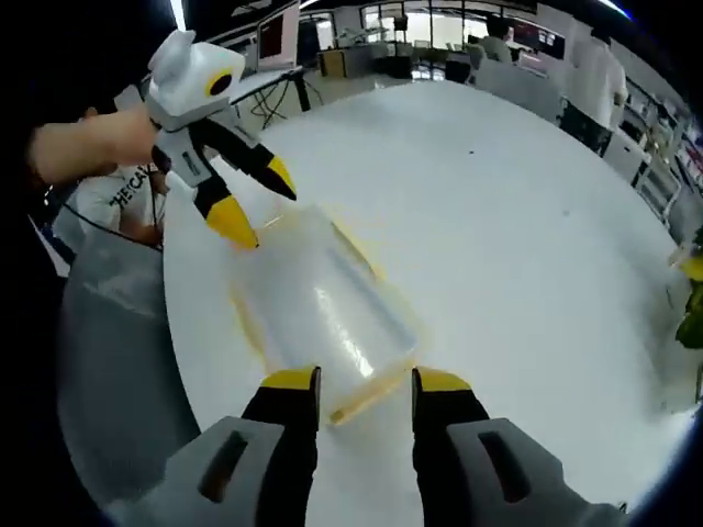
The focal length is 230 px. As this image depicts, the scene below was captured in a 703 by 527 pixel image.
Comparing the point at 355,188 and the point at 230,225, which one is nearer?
the point at 230,225

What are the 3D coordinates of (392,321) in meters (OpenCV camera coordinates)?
(0.032, 0.053, 0.225)

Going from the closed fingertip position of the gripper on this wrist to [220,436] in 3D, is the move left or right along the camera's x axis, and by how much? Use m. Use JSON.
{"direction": "left", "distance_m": 0.051}

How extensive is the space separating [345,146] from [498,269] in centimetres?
35.6

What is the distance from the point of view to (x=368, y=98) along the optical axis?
604 millimetres

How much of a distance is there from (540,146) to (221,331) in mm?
769

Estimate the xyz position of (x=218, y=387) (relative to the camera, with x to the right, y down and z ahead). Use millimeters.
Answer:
(-157, 132, 198)

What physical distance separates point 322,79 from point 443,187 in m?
5.177

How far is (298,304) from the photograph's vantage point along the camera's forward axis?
245 millimetres

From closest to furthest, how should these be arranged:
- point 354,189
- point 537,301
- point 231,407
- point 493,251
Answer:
1. point 231,407
2. point 537,301
3. point 493,251
4. point 354,189

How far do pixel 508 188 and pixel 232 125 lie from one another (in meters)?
0.398

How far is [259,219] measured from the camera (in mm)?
325

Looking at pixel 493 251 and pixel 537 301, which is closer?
pixel 537 301

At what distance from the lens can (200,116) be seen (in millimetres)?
131

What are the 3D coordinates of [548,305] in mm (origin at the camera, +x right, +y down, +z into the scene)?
(224, 45, 208)

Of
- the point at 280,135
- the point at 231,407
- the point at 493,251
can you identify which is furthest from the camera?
the point at 280,135

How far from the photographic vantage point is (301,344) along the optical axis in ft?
0.723

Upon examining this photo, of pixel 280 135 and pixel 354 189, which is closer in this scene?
pixel 354 189

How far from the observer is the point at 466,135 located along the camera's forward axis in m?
0.420

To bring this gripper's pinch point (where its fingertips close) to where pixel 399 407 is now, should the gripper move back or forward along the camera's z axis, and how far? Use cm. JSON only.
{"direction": "forward", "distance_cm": 5.1}

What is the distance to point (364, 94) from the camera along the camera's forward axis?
631 mm

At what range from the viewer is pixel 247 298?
0.837ft

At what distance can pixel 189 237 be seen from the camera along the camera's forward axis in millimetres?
332

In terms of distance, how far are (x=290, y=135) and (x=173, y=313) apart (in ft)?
1.532

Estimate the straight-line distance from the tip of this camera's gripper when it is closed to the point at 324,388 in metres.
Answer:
0.099

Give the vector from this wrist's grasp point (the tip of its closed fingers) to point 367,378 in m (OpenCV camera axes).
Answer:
(-0.004, 0.046, 0.069)

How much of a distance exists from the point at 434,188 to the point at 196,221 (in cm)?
42.3
